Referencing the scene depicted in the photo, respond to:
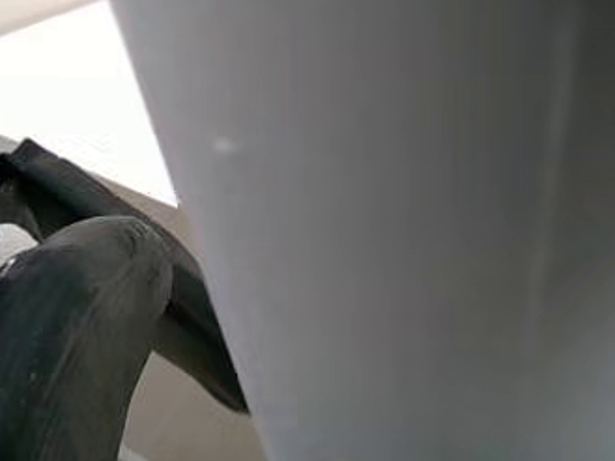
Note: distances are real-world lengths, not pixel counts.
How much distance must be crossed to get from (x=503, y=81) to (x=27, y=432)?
1.74 inches

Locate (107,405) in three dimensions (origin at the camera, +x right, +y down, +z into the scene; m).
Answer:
(-0.019, 0.016, 0.073)

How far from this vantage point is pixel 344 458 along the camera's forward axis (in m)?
0.06

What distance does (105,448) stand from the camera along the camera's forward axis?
7.3 cm

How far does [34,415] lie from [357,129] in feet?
0.12

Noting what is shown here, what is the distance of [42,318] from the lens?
66 mm

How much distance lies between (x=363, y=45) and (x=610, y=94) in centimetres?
1.4

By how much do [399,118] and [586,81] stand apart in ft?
0.04

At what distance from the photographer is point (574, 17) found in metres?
0.04

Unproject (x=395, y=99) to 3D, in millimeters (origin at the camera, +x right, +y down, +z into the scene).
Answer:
(5, -8, 44)

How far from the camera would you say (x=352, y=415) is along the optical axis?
0.06 metres

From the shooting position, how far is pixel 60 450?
6.3 cm

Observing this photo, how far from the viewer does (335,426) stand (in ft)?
0.20

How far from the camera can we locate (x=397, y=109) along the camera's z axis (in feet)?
0.14

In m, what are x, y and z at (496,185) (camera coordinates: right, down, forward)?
(0.012, -0.003, 0.047)

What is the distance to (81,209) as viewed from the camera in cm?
14.0
